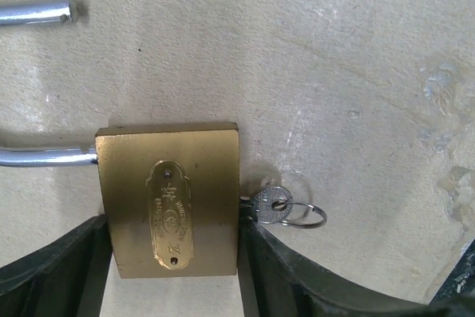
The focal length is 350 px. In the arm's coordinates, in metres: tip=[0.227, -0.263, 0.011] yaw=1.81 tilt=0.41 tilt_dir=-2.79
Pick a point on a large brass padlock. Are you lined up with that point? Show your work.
Large brass padlock: pixel (166, 198)
Going straight down, the gripper lands at: (173, 223)
Gap right in the image ≈ 0.000 m
Gap up in the image ≈ 0.020 m
Image right, in the arm's axes = (cos(yaw), sin(yaw)) = (cos(1.81), sin(1.81)) = (-0.237, 0.972)
Image up, in the arm's axes = (-sin(yaw), cos(yaw)) = (-0.972, -0.237)
Move = gap right * image right + gap up * image up = 0.000 * (-0.237, 0.972) + 0.020 * (-0.972, -0.237) = (-0.019, -0.005) m
Target = tip + move = (0.227, -0.263) + (-0.019, -0.005) = (0.208, -0.268) m
Length of the move = sqrt((-0.019)^2 + (-0.005)^2) = 0.01965 m
Lined up (within 0.02 m)? 0.01965 < 0.02, so yes
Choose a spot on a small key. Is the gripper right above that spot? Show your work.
Small key: pixel (269, 201)
Going straight down, the gripper lands at: (173, 223)
Gap right in the image ≈ 0.041 m
Gap up in the image ≈ 0.009 m
Image right, in the arm's axes = (cos(yaw), sin(yaw)) = (cos(1.81), sin(1.81)) = (-0.237, 0.972)
Image up, in the arm's axes = (-sin(yaw), cos(yaw)) = (-0.972, -0.237)
Move = gap right * image right + gap up * image up = 0.041 * (-0.237, 0.972) + 0.009 * (-0.972, -0.237) = (-0.018, 0.038) m
Target = tip + move = (0.227, -0.263) + (-0.018, 0.038) = (0.209, -0.225) m
Length of the move = sqrt((-0.018)^2 + 0.038^2) = 0.042 m
Lined up (within 0.02 m)? 0.042 >= 0.02, so no
